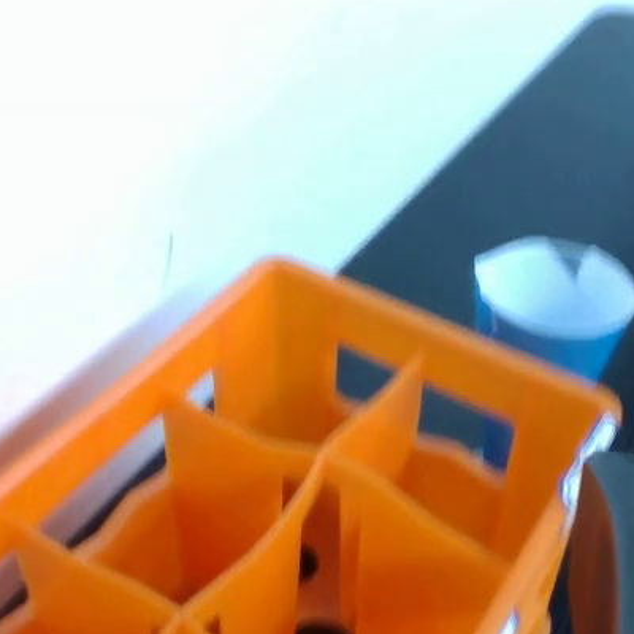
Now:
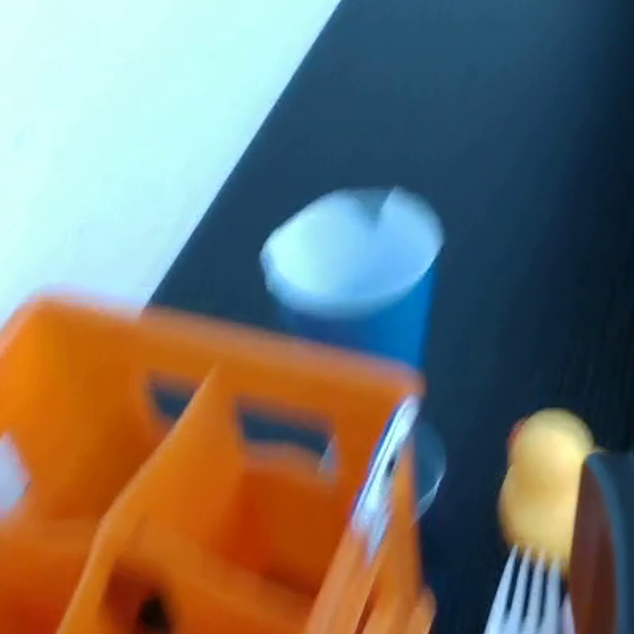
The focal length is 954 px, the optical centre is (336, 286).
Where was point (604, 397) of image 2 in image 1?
out of view
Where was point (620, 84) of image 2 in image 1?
out of view
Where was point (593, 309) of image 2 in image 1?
out of view
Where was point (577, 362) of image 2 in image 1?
out of view
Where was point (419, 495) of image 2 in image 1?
hidden
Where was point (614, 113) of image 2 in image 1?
out of view
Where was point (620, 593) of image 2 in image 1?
on the gripper
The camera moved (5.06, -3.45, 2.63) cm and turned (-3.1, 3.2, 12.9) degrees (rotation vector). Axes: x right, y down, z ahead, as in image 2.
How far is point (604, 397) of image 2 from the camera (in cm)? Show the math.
Same point in image 1: out of view, so can't triangulate
Depth ≈ 48.3 cm
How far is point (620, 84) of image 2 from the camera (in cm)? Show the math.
Same point in image 1: out of view, so can't triangulate
Depth ≈ 65.9 cm
